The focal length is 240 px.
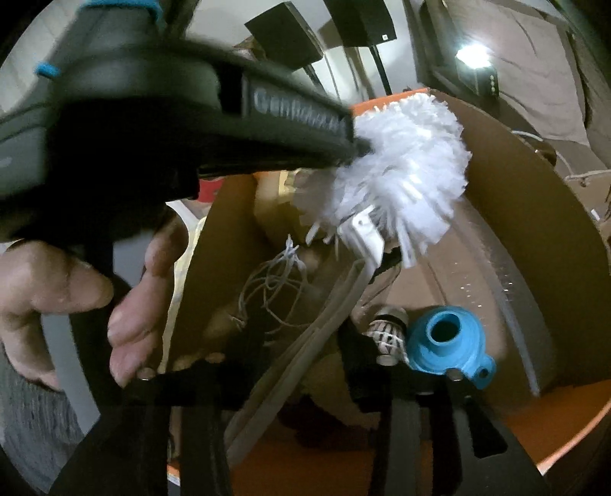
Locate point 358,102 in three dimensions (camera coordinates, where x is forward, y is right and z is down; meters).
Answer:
(0.844, 0.255, -0.653)

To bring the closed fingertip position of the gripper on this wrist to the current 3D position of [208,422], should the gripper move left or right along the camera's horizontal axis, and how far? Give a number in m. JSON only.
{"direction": "left", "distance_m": 0.025}

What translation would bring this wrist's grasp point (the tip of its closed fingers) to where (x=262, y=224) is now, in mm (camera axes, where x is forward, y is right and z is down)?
(108, -38, -66)

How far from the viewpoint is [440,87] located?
1.843ft

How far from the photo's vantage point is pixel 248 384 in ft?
0.224

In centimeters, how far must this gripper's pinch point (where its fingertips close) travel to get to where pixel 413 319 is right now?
10.1

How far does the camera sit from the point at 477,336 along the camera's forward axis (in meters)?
0.110

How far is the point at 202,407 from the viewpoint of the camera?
52 mm

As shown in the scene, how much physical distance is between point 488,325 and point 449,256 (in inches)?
2.91

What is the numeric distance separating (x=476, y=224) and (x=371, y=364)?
0.199 meters

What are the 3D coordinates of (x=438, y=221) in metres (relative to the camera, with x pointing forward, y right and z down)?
(0.120, 0.082, -0.019)

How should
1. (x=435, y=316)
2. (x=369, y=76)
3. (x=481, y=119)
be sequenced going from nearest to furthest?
(x=435, y=316)
(x=481, y=119)
(x=369, y=76)

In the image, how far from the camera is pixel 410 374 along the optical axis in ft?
0.217

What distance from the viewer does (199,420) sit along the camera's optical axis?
0.152 ft

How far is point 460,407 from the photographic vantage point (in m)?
0.047

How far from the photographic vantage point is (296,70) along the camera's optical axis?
0.549 m

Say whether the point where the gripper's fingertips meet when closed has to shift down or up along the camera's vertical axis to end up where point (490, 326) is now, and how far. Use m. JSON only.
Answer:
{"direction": "down", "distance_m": 0.021}

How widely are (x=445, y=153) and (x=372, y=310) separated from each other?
13.8cm

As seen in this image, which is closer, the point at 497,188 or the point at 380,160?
the point at 380,160

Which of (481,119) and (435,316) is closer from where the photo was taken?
(435,316)

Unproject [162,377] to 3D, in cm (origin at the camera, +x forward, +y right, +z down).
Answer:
(6.5, -4.8, 4.4)

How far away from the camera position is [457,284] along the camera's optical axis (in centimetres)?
16.7

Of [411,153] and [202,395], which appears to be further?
[411,153]

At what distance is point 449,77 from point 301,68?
0.457m

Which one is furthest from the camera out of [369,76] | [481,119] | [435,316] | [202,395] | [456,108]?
[369,76]

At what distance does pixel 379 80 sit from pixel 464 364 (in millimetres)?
1033

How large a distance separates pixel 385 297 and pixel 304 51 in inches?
27.06
